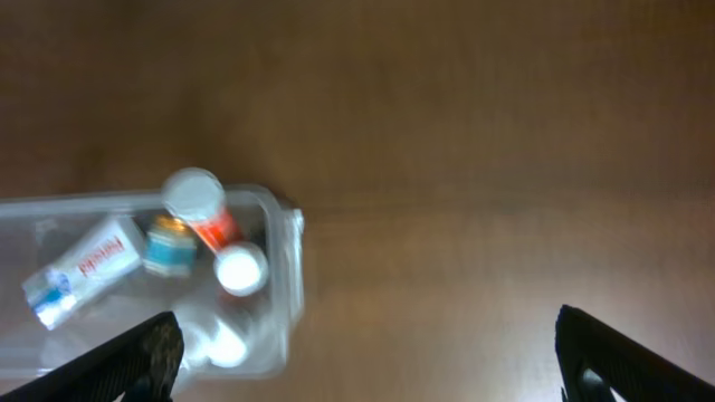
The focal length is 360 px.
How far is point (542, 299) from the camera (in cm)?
32.8
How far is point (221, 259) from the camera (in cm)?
23.8
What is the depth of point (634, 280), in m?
0.32
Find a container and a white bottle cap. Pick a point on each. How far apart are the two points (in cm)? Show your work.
Container: pixel (46, 223), depth: about 38.3 cm
White bottle cap: pixel (241, 262), depth: about 23.8 cm
Difference in the image plane: about 25.5 cm
Depth difference = 38.3 - 23.8 = 14.5 cm
Total distance = sqrt(difference in the image plane^2 + depth difference^2) = sqrt(25.5^2 + 14.5^2) = 29.3 cm
